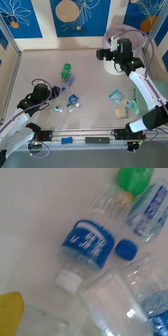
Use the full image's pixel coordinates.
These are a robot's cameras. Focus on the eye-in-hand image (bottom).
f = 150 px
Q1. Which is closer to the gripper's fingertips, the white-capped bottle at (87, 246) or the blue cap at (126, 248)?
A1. the white-capped bottle

